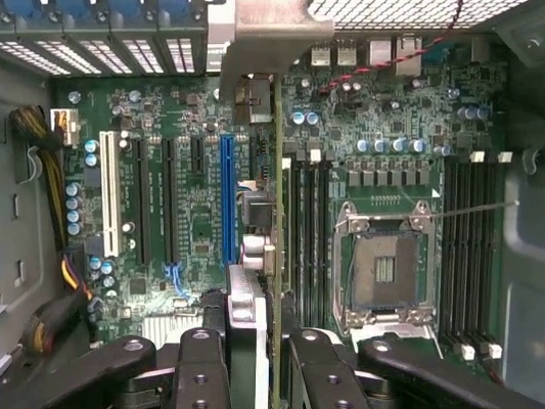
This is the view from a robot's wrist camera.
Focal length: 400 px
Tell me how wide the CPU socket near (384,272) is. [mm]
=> It's about 76 mm across.
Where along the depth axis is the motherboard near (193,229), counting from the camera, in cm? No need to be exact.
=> 29 cm, roughly.
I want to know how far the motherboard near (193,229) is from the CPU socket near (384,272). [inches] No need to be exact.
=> Roughly 6 in.
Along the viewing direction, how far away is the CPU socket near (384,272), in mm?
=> 298 mm or so.
